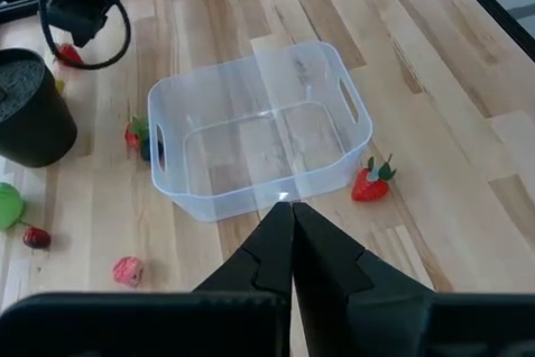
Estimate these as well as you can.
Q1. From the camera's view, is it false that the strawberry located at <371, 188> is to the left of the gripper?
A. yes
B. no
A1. A

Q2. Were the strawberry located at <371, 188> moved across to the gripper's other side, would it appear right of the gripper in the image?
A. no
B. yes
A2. A

